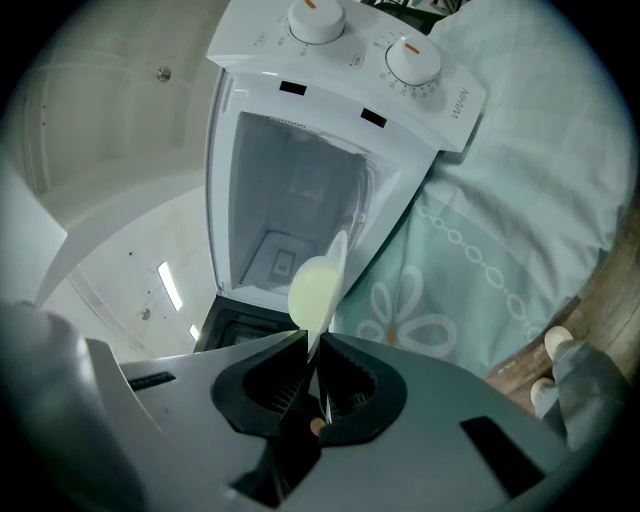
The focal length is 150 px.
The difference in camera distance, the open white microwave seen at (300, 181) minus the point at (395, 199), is 9.1 in.
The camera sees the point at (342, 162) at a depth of 13.9 in.
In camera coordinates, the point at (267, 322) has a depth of 10.1 in.
